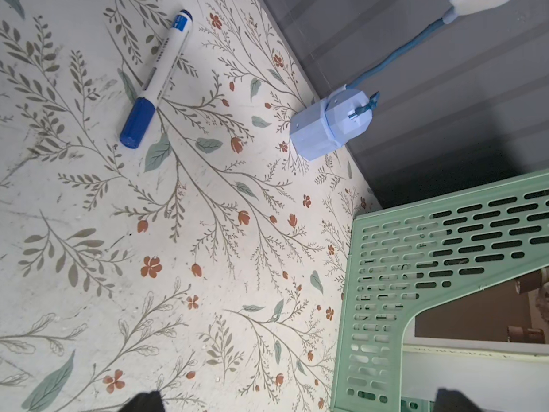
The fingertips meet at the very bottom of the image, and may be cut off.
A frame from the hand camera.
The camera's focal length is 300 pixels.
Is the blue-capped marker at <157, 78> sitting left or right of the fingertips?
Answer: left
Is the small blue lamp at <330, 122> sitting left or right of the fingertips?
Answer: right
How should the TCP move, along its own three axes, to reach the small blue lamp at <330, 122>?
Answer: 43 millimetres to the right / 44 millimetres up / 307 millimetres forward
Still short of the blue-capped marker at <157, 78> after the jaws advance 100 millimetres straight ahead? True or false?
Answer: true
